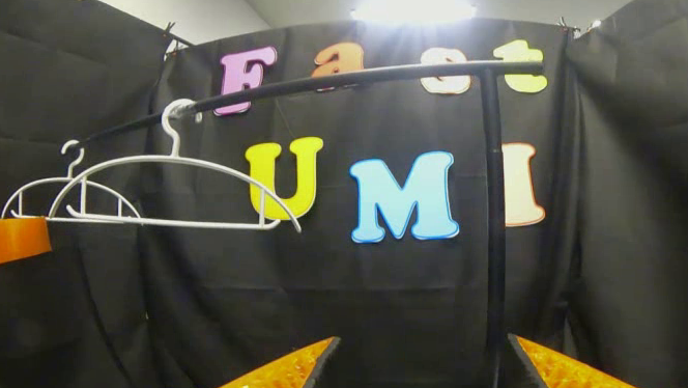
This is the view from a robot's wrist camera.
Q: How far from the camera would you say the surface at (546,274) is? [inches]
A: The surface at (546,274) has a depth from the camera of 32.7 inches.
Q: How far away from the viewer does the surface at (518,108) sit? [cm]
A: The surface at (518,108) appears at a camera distance of 96.3 centimeters.
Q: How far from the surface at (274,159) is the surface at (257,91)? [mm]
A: The surface at (257,91) and the surface at (274,159) sit about 792 millimeters from each other.
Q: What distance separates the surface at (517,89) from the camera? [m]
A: Measured from the camera, the surface at (517,89) is 0.980 meters away.
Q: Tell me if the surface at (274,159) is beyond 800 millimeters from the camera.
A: yes
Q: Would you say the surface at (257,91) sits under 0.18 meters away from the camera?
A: no
